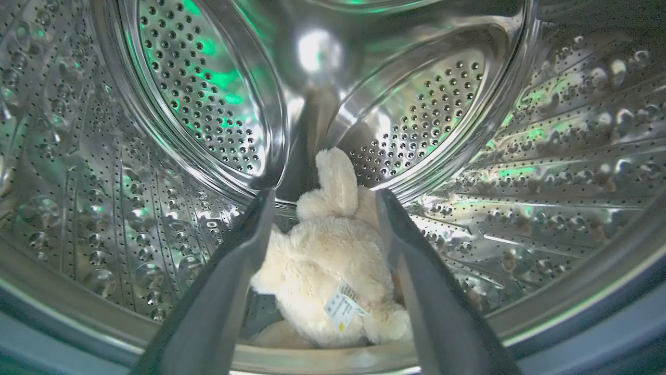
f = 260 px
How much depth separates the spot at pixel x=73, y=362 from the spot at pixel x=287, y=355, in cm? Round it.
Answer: 5
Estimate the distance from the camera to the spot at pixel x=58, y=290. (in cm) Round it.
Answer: 13
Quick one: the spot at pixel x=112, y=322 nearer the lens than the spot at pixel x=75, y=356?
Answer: no
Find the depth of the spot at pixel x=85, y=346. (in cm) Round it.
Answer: 13
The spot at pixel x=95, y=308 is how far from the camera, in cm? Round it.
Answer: 14
